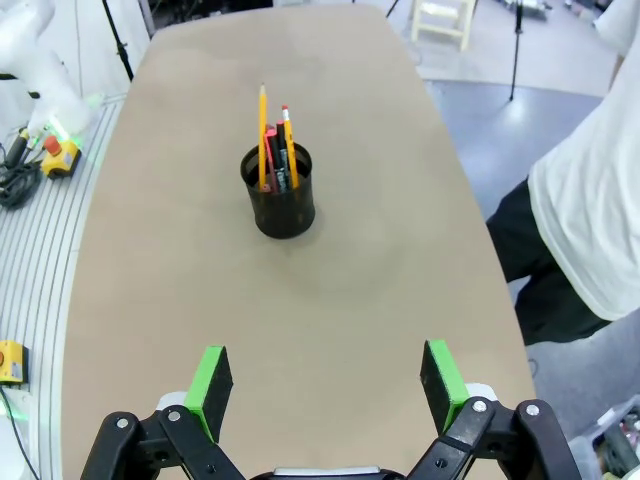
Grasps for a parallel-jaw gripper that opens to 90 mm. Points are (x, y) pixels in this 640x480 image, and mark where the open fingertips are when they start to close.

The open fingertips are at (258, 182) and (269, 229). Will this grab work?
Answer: Yes

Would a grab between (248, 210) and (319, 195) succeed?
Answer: Yes

